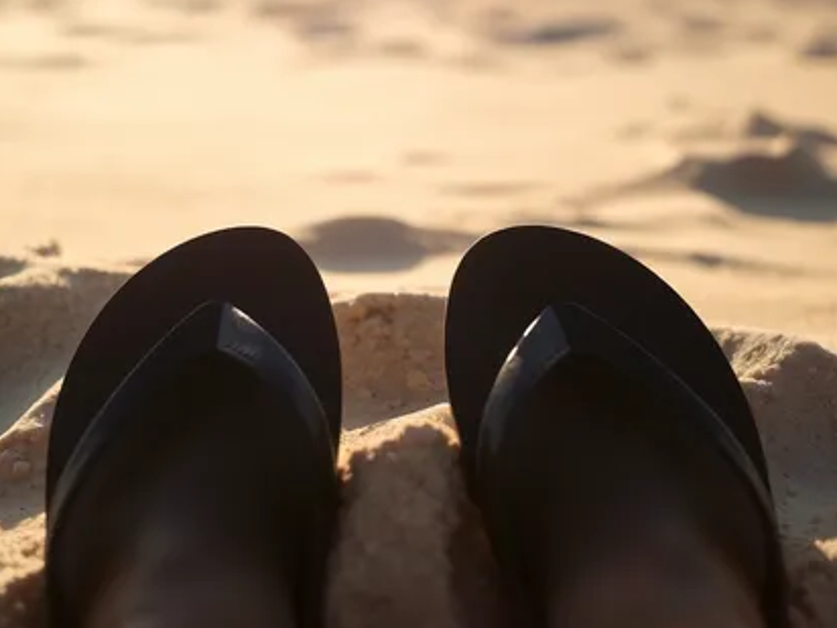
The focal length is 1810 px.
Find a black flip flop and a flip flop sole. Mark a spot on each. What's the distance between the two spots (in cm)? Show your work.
Black flip flop: at (612, 360), depth: about 55.8 cm
Flip flop sole: at (596, 287), depth: about 60.4 cm
Difference in the image plane: about 2.0 cm
Depth difference = 60.4 - 55.8 = 4.6 cm
Total distance = sqrt(difference in the image plane^2 + depth difference^2) = sqrt(2.0^2 + 4.6^2) = 5.0 cm
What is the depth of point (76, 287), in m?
0.72
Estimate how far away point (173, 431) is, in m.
0.55
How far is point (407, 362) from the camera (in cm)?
66.4
